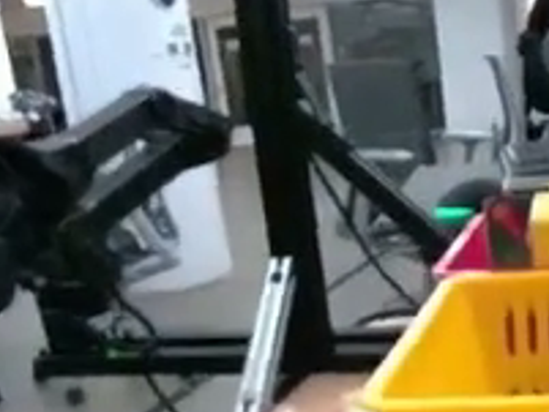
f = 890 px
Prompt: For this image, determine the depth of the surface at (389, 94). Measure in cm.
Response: 458.2

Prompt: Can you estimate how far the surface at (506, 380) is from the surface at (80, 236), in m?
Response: 0.670

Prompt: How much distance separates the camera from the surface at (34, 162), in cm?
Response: 86.3

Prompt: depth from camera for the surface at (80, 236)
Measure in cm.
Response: 90.1

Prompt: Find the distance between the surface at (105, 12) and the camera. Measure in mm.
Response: 4590

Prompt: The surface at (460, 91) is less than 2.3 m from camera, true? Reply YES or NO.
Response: NO

